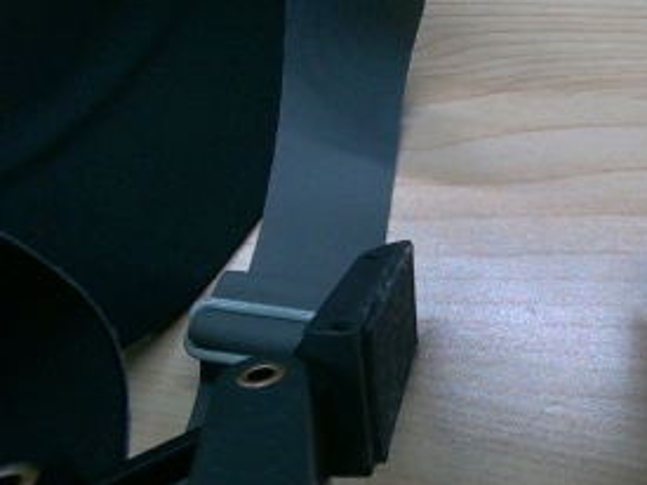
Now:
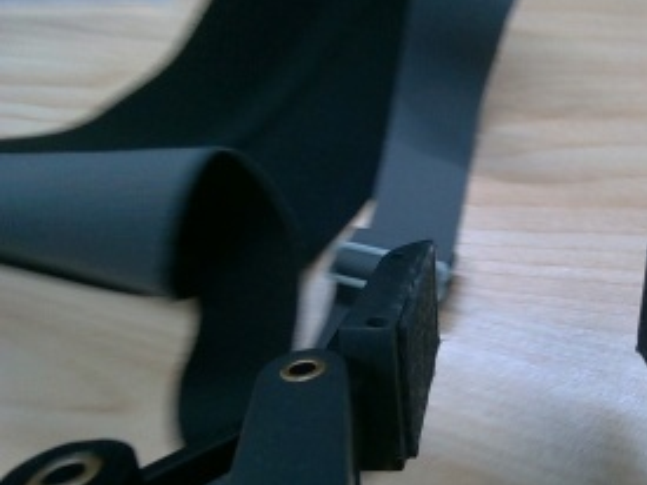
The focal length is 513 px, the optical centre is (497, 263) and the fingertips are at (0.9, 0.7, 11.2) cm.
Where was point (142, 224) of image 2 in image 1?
out of view
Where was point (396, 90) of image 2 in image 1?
[287, 58]
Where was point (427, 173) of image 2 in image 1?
[337, 177]
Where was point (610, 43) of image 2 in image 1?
out of view
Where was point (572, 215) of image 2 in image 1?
[535, 229]
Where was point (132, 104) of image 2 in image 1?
out of view
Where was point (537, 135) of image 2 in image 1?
[482, 116]
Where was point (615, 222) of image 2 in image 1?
[591, 237]
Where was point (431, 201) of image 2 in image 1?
[345, 217]
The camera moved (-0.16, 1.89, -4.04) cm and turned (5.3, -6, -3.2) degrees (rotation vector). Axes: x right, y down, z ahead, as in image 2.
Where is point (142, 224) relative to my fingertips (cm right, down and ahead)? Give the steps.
Same point in image 1: out of view, so can't triangulate
Depth by eye ≈ 10.4 cm
Right of the camera = (x - centre x) · depth / focal length = (142 - 497) · 10.4 / 513 = -7.2 cm
Down from the camera = (y - centre y) · depth / focal length = (224 - 263) · 10.4 / 513 = -0.8 cm
Offset = (right, down, depth) - fingertips = (-7.2, -0.8, 10.4) - (0.9, 0.7, 11.2) = (-8.1, -1.5, -0.8) cm
Would closing now pinch that exact spot? no
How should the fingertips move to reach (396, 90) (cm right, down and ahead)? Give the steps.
Same point in image 1: (287, 58)
Lens distortion: small
With the camera's turn undone = (287, 58) rotated by (-5.3, 6, 3.2) degrees = (362, 108)
Parallax in x = 362 - 396 = -34 px
Pixels from centre = 362 - 497 = -135 px
Depth = (focal length · move right - pixels from centre · move ahead) / parallax = (513 · (-0.16) - (-135) · (-4.04)) / (-34) = (-82.08 - 545.4) / (-34) = -627.48 / (-34) = 18.5 cm
Right of the camera = (x - centre x) · depth / focal length = (396 - 497) · 18.5 / 513 = -3.6 cm
Down from the camera = (y - centre y) · depth / focal length = (90 - 263) · 18.5 / 513 = -6.2 cm
Offset = (right, down, depth) - fingertips = (-3.6, -6.2, 18.5) - (0.9, 0.7, 11.2) = (-4.5, -6.9, 7.3) cm
Would closing now pinch that exact spot? no
